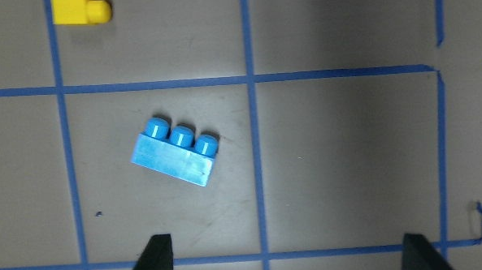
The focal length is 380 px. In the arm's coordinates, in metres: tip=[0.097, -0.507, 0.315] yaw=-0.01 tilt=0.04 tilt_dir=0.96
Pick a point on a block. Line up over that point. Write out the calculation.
Block: at (167, 155)
Where the gripper would land: (267, 128)
Gap right in the image ≈ -0.124 m
Gap up in the image ≈ -0.025 m
Image right, in the arm's axes = (cos(yaw), sin(yaw)) = (cos(-0.01), sin(-0.01)) = (1.000, -0.010)
Image up, in the arm's axes = (-sin(yaw), cos(yaw)) = (0.010, 1.000)
Move = gap right * image right + gap up * image up = -0.124 * (1.000, -0.010) + (-0.025) * (0.010, 1.000) = (-0.124, -0.024) m
New position = tip + move = (0.097, -0.507) + (-0.124, -0.024) = (-0.027, -0.531) m
Length of the move = sqrt((-0.124)^2 + (-0.024)^2) = 0.126 m
Lined up before moving (within 0.02 m)? 0.126 >= 0.02, so no
